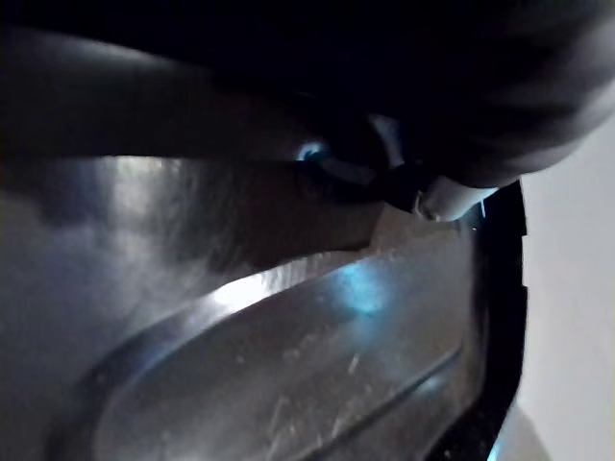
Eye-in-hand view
Between the spot at pixel column 426, row 434 and the spot at pixel column 128, row 428, the one closer to the camera is the spot at pixel column 128, row 428.
The spot at pixel column 126, row 67 is at a depth of 6.2 cm.
The z-distance from the camera to the spot at pixel column 159, row 80 is 6.5 cm.
The estimated depth of the spot at pixel column 204, row 424 from the camera is 8.2 cm.
Along the camera's viewing axis, the spot at pixel column 114, row 316 is 6.7 cm out.
